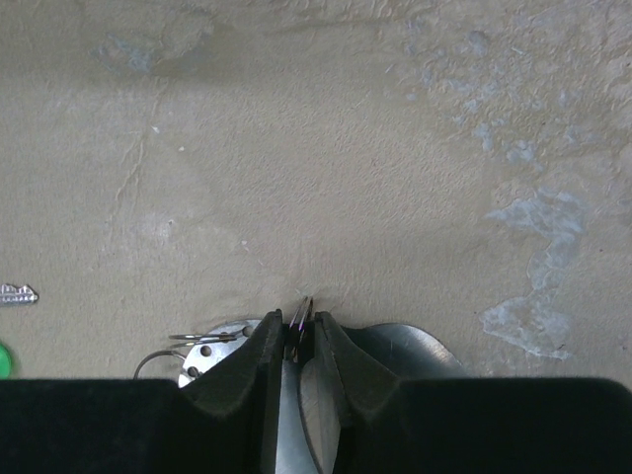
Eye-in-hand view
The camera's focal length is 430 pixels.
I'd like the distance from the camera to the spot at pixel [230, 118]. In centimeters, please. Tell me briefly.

15.3 centimetres from the camera.

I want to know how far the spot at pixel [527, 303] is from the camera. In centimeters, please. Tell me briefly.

15.1 centimetres.

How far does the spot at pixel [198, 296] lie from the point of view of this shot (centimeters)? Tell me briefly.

Around 15.7 centimetres.

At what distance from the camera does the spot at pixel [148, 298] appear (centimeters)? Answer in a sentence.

The spot at pixel [148, 298] sits about 15.8 centimetres away.

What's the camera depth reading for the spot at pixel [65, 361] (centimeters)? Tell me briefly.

About 16.1 centimetres.

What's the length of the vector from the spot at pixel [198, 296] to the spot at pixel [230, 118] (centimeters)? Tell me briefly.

roughly 6.6 centimetres

